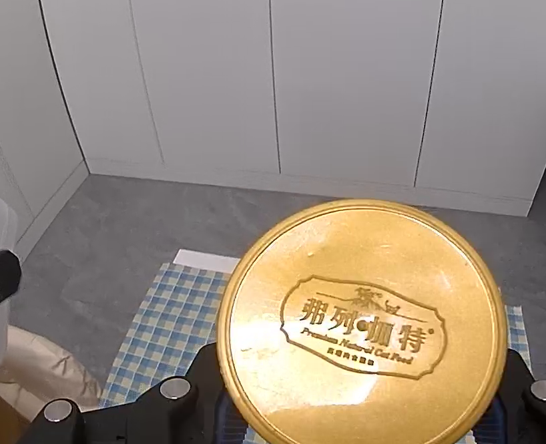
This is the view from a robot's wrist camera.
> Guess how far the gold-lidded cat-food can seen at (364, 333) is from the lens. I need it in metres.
0.07 m.
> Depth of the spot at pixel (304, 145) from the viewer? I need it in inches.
53 in.
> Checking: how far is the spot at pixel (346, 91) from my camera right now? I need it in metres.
1.16 m.
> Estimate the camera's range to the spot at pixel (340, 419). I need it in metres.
0.07 m.
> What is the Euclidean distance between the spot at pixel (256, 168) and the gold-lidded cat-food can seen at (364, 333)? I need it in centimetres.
140 cm.
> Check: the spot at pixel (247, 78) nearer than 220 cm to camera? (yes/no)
Yes.
